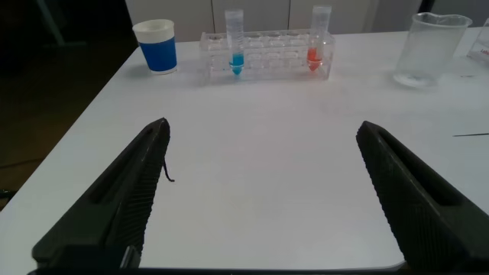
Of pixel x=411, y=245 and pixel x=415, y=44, pixel x=415, y=44 is lower.
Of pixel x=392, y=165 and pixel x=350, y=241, pixel x=392, y=165 is higher.
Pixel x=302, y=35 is 6.6 cm above the table.
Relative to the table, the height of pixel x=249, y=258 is 0.0 cm.
